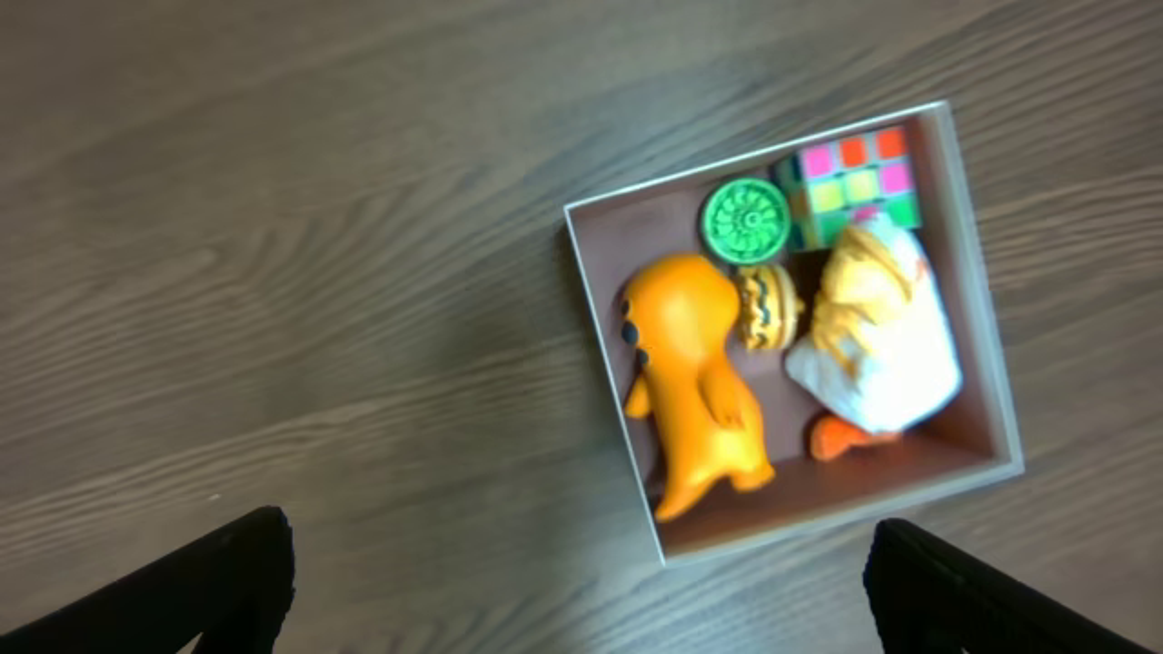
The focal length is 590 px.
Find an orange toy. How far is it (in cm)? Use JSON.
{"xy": [680, 300], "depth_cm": 32.0}
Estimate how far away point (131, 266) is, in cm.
37.8
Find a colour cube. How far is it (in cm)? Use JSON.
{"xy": [845, 175], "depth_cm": 31.5}
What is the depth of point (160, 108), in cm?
36.9
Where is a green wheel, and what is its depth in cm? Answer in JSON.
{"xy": [745, 215], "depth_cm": 34.8}
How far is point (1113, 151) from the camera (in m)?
0.371
